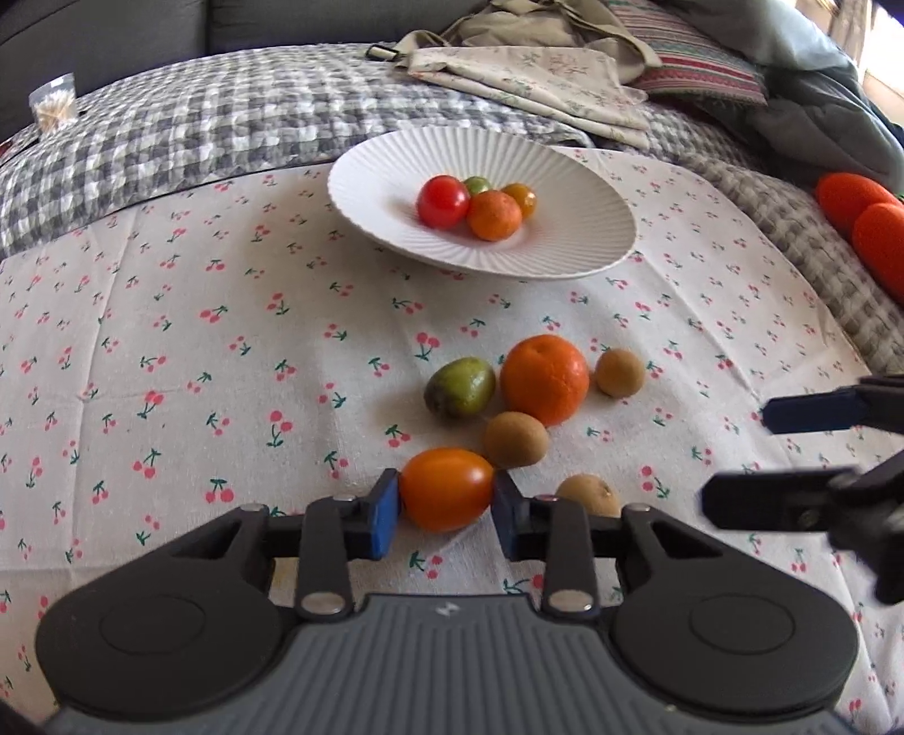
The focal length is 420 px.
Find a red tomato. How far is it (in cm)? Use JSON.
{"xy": [444, 197], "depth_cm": 25.8}
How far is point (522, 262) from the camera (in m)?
0.247
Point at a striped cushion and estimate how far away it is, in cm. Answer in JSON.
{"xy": [698, 67], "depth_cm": 45.4}
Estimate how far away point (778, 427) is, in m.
0.141
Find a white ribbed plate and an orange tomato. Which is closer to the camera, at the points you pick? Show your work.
White ribbed plate: at (579, 230), depth ≈ 27.8 cm
Orange tomato: at (444, 485), depth ≈ 13.9 cm
Depths: 13.9 < 27.8
Closer: orange tomato
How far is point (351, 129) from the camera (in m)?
0.332
